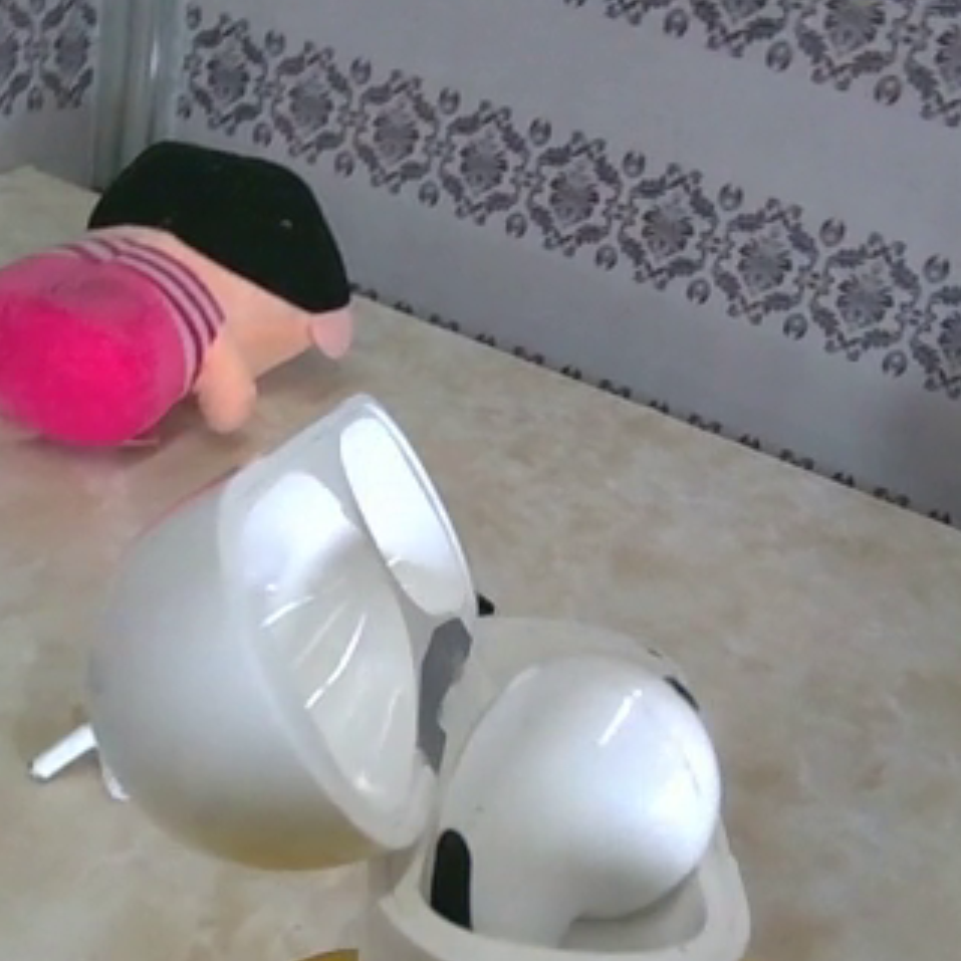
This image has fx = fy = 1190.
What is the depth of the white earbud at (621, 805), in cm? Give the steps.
True size ≈ 1.5 cm
Endpoints: (446, 784), (718, 818)
Size in the image = √((718 − 446)² + (818 − 784)²) = 274 px
Depth = focal length × true size ÷ size in the image = 1190 × 1.5 ÷ 274 = 6.5 cm
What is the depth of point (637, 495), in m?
0.547
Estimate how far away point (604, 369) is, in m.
0.736
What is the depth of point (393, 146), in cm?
72.7
